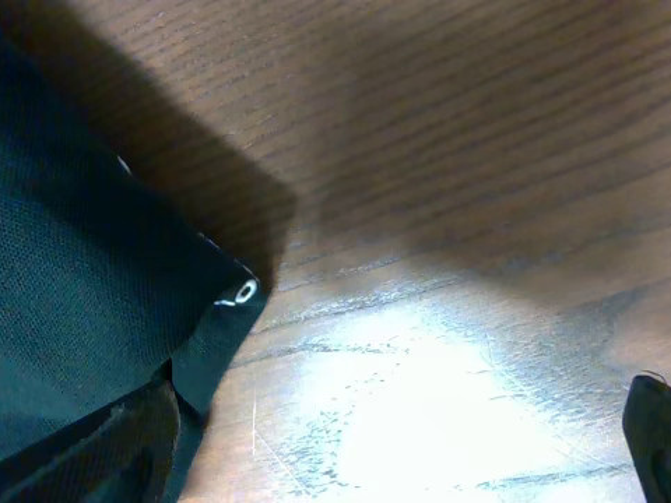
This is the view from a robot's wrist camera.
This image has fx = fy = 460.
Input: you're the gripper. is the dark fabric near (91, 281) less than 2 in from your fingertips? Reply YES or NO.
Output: NO
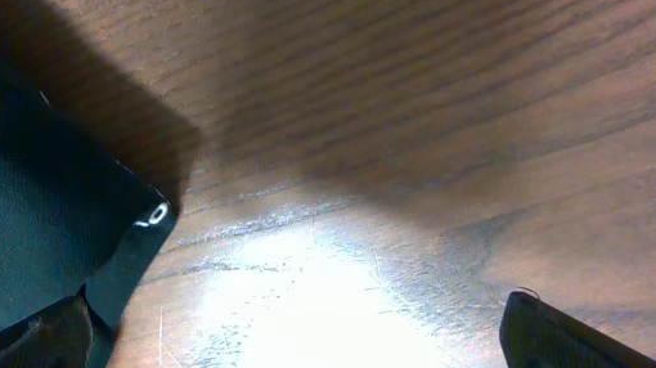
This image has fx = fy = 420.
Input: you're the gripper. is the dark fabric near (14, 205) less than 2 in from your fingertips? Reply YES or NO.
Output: NO
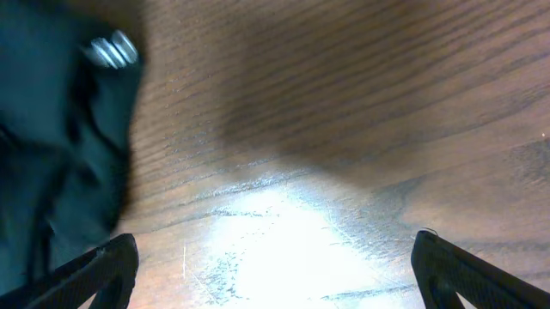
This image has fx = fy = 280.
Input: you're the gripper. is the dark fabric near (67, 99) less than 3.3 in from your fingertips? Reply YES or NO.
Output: NO
